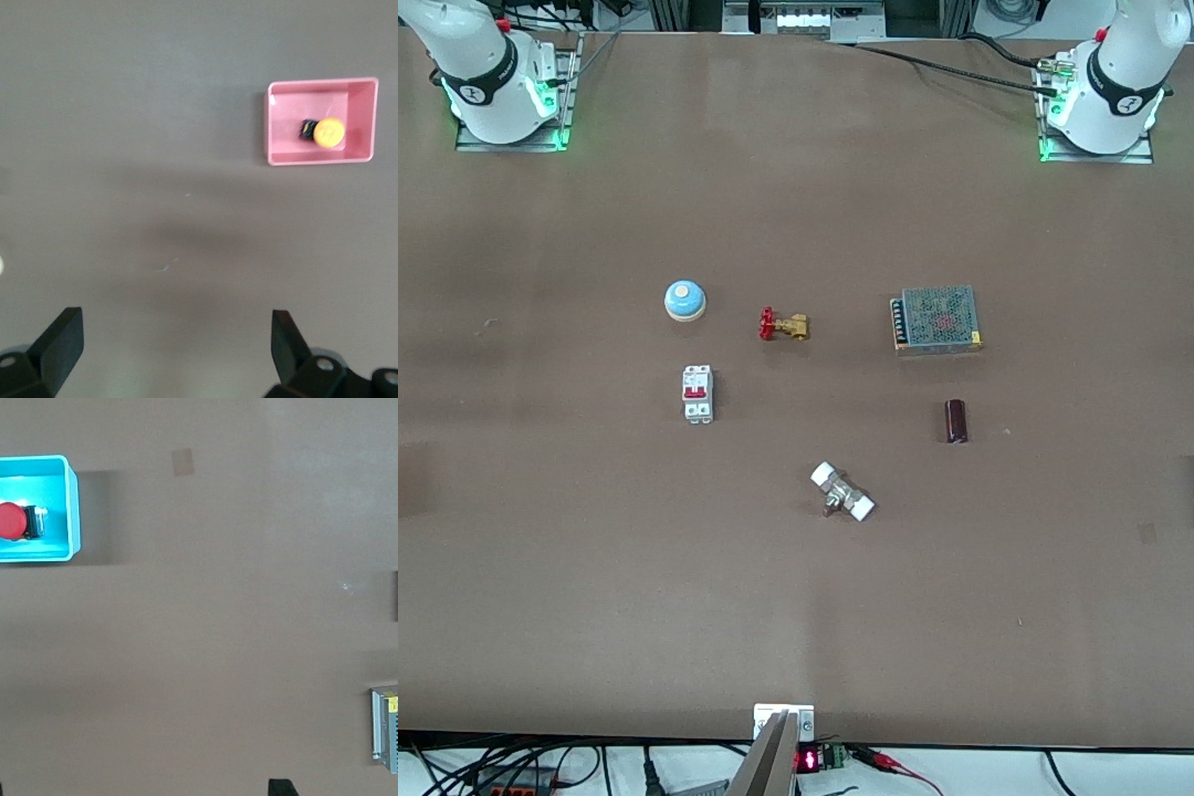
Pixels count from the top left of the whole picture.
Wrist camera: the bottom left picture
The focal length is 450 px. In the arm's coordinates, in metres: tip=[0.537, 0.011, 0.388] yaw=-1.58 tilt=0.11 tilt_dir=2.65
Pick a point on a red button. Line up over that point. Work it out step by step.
Red button: pixel (7, 522)
Where the gripper would land: (175, 612)
Offset right in the image ≈ -0.171 m
Offset up in the image ≈ 0.110 m
Image right, in the arm's axes = (cos(yaw), sin(yaw)) = (cos(-1.58), sin(-1.58)) = (-0.009, -1.000)
Image up, in the arm's axes = (-sin(yaw), cos(yaw)) = (1.000, -0.009)
Move = offset right × image right + offset up × image up = -0.171 × (-0.009, -1.000) + 0.110 × (1.000, -0.009) = (0.112, 0.170) m
Target = tip + move = (0.537, 0.011) + (0.112, 0.170) = (0.649, 0.181) m
Length of the move = √(0.112² + 0.170²) = 0.204 m
Lined up before the move (within 0.02 m)? 0.204 ≥ 0.02, so no
